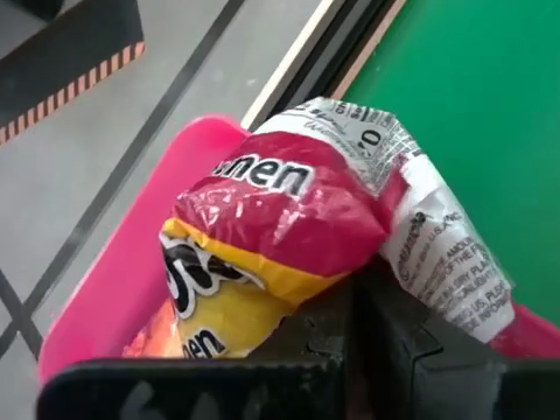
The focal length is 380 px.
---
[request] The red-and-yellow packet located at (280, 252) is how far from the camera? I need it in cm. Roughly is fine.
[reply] Roughly 8cm from the viewpoint.
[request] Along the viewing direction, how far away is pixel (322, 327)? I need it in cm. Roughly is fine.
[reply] 7cm, roughly.
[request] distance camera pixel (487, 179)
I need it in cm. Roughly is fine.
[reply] That's 16cm.
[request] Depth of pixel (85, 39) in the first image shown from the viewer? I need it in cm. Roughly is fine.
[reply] Somewhere near 177cm.
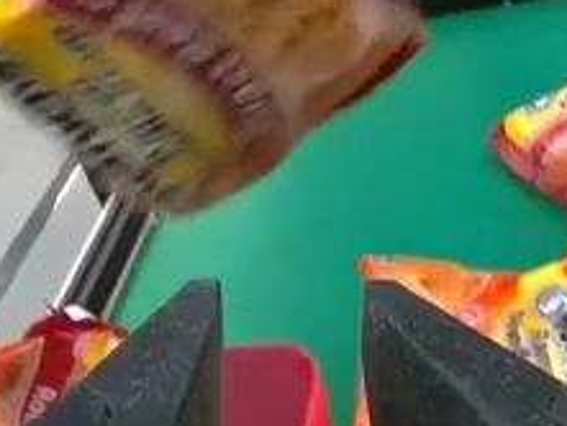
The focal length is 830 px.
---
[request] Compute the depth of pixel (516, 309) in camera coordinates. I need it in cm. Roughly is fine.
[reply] It's roughly 38cm from the lens.
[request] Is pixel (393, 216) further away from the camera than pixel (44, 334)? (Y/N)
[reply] Y
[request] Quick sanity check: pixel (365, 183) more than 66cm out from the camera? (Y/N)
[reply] N
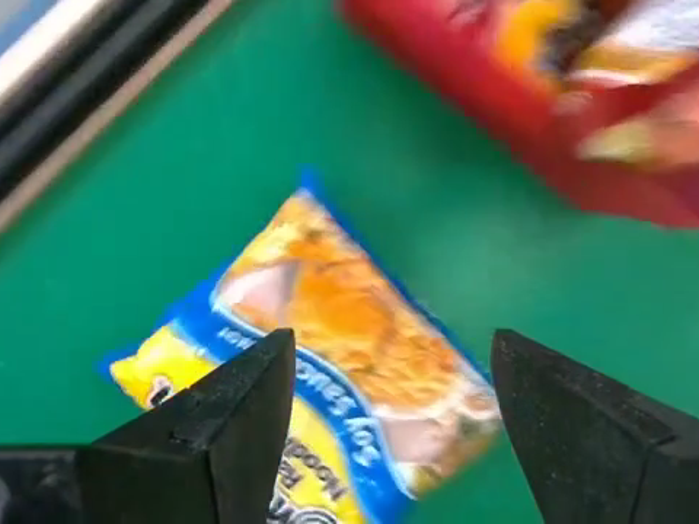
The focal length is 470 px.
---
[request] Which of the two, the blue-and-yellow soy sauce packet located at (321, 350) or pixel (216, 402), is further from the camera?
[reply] The blue-and-yellow soy sauce packet located at (321, 350), by depth.
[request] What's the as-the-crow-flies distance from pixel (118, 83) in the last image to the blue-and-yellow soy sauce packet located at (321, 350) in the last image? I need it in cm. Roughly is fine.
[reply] It comes to 14cm.
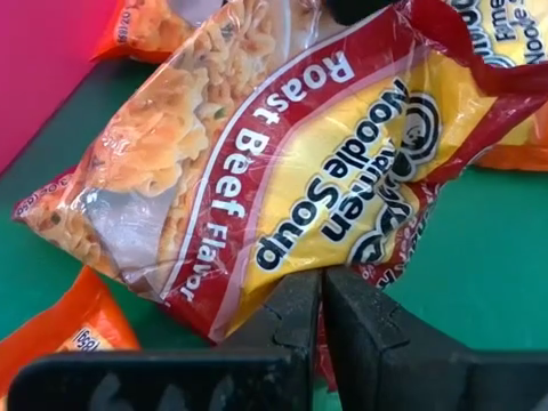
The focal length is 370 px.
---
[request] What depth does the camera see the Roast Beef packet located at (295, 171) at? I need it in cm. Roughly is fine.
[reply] 10cm.
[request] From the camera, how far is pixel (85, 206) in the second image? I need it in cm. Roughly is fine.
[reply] Looks like 215cm.
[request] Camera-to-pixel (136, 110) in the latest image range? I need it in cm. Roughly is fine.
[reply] Around 11cm.
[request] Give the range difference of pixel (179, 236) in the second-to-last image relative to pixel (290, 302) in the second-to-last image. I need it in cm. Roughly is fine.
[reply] Around 3cm deeper.
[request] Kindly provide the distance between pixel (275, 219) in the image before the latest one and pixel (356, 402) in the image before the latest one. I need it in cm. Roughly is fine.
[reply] Looks like 8cm.
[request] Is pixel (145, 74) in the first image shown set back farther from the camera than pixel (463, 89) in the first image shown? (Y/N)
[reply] Y
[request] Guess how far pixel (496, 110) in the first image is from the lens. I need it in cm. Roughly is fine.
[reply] That's 16cm.
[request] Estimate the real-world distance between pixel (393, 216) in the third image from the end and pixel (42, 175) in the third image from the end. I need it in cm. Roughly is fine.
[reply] The distance is about 198cm.
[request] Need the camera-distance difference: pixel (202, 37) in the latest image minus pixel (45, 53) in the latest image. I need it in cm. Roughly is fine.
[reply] Approximately -4cm.
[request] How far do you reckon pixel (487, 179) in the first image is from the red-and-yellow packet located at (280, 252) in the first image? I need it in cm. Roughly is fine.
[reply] My estimate is 12cm.
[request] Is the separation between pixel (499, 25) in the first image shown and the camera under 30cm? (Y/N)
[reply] Y
